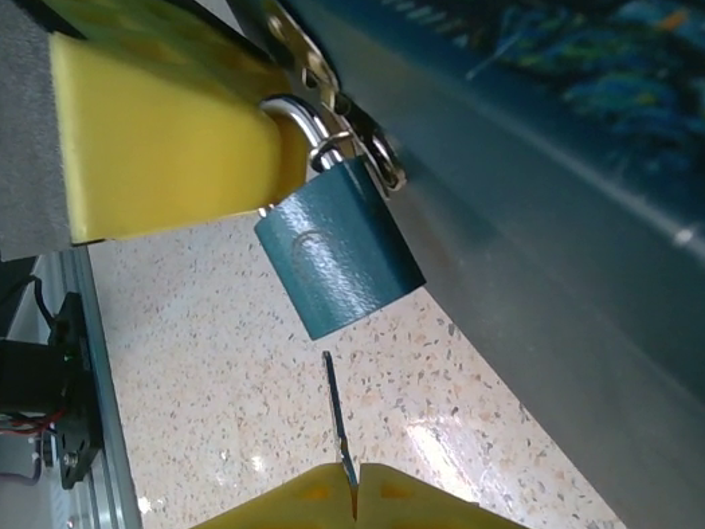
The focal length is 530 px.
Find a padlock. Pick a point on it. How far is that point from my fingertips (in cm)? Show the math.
Where the fingertips would meet: pixel (356, 494), depth ~ 9.3 cm
Padlock: pixel (339, 253), depth ~ 8.3 cm
Forward = object depth - fingertip depth = 8.3 - 9.3 = -1.0 cm
Right of the fingertips ~ -0.3 cm
Down from the fingertips ~ -4.2 cm
Straight-line distance = sqrt(forward**2 + right**2 + down**2) = sqrt((-1.0)**2 + (-0.3)**2 + (-4.2)**2) = 4.3 cm
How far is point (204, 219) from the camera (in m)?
0.093
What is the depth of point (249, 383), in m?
0.283
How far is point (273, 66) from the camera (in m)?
0.113
